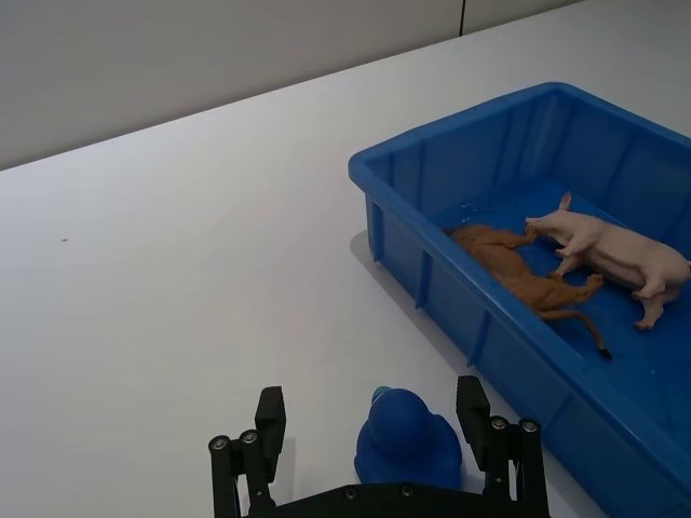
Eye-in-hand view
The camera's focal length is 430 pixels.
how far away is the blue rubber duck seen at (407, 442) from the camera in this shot 15.8 cm
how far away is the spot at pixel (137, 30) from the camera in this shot 37.7 cm
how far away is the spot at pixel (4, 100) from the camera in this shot 36.0 cm
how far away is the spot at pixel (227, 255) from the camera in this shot 29.1 cm
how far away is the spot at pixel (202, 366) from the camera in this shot 23.5 cm
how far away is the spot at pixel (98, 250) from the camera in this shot 29.5 cm
